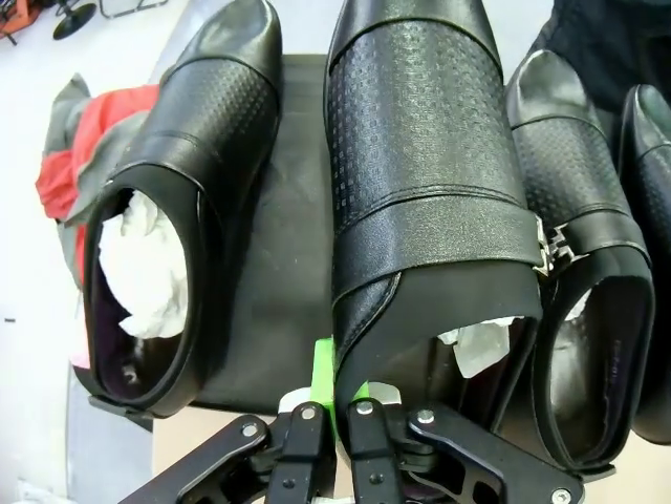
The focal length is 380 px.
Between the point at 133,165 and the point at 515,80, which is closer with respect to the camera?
the point at 133,165

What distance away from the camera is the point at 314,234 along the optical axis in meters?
0.247

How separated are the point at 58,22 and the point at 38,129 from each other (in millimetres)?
1167

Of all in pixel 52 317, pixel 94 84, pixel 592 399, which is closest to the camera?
pixel 592 399

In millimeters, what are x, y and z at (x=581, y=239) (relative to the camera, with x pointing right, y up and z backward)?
(115, 9, -154)

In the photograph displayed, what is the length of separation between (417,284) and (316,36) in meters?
1.778

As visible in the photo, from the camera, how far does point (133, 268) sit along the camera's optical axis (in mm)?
180

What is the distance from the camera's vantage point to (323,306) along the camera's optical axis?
9.60 inches

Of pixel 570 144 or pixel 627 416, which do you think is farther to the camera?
pixel 570 144

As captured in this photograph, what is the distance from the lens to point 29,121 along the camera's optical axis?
1.565 meters

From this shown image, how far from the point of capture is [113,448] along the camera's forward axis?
1.091 m

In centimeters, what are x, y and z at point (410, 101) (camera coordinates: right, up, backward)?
(2.4, 5.2, -11.6)

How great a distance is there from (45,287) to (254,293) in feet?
5.219

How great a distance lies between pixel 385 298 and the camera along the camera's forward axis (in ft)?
0.331

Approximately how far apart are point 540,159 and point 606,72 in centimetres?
35.7

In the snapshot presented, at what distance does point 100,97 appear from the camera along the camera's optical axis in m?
0.522

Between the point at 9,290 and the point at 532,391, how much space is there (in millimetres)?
1978

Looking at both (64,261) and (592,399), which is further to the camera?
(64,261)

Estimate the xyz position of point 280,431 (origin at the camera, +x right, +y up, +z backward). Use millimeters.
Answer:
(-16, -47, -97)

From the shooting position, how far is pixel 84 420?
1119mm

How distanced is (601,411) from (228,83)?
0.955 feet

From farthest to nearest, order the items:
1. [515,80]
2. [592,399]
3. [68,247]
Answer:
[68,247] > [515,80] > [592,399]

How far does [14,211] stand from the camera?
1.403m
